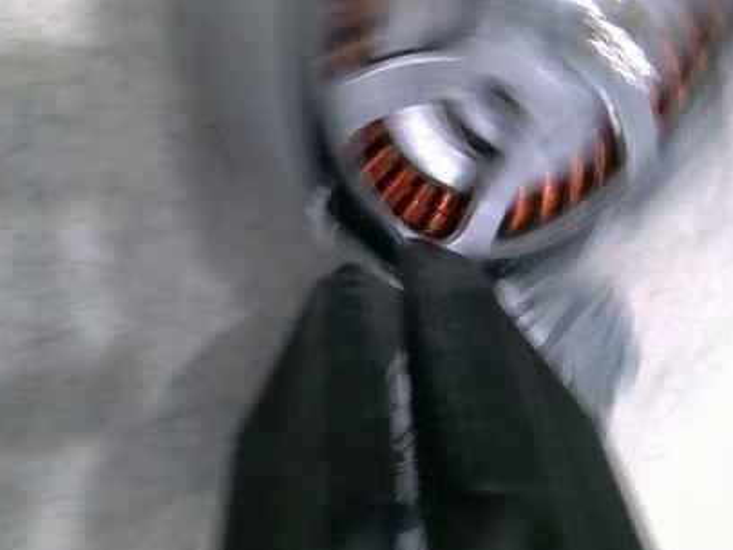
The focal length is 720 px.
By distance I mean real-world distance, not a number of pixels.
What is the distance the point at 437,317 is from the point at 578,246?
0.053 m

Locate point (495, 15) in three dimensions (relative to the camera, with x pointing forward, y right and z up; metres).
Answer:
(0.099, 0.018, 0.036)

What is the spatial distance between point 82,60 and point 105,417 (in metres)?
0.052

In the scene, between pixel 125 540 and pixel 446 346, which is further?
pixel 125 540

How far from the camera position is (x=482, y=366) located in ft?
0.238

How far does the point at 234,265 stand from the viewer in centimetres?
10.8

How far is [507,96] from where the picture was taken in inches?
4.05

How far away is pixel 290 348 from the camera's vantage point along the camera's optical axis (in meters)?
0.077

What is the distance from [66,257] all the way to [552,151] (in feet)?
0.235

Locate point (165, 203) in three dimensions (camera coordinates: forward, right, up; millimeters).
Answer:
(99, -28, 10)

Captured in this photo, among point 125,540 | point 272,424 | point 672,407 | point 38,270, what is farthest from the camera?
point 672,407

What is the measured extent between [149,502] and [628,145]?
96 mm

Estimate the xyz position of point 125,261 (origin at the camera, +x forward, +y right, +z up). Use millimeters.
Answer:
(99, -34, 2)

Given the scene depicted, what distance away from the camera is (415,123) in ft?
0.334

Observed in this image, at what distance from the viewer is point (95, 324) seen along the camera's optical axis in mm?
100

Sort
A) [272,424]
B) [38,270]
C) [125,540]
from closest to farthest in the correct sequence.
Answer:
[272,424]
[38,270]
[125,540]

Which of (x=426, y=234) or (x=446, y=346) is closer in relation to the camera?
(x=446, y=346)

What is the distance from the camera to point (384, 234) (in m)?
0.107

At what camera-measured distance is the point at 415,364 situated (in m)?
0.075

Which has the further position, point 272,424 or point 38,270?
point 38,270

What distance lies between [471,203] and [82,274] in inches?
2.25

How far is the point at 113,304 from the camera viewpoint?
3.95 inches

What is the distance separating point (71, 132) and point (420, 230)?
51 millimetres
